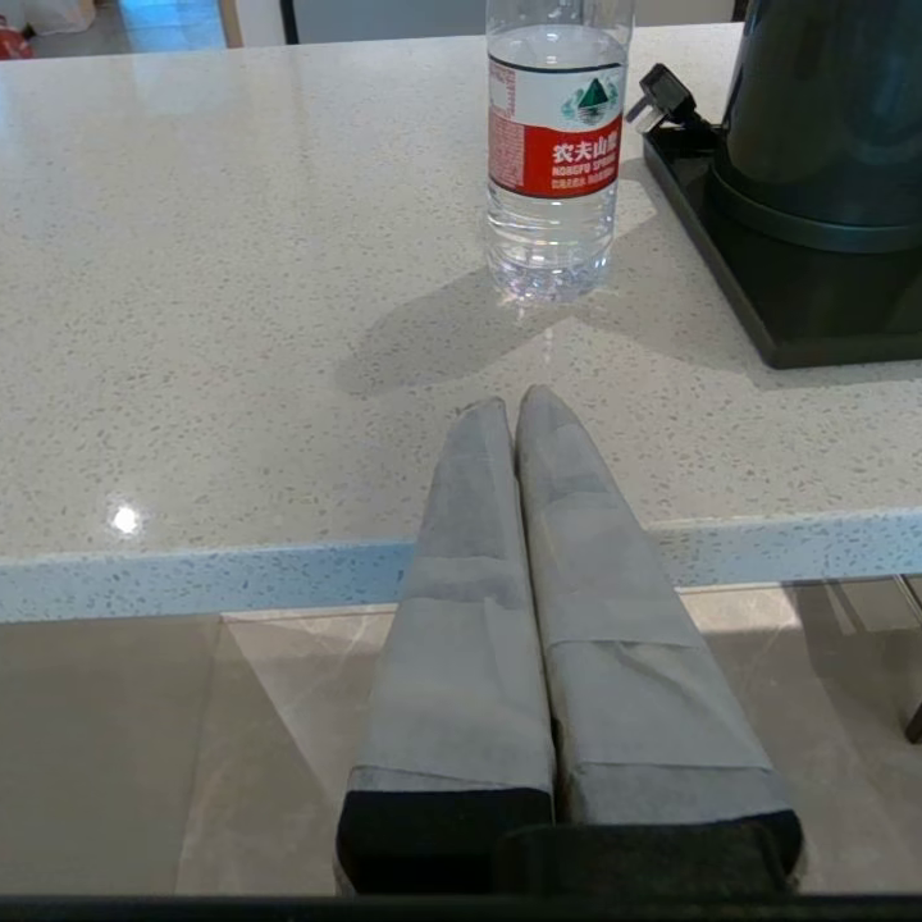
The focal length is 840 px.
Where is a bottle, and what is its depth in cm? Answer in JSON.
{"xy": [556, 40], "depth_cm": 34.9}
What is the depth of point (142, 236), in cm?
51.2
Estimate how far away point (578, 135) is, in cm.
37.2
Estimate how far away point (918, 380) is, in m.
0.38
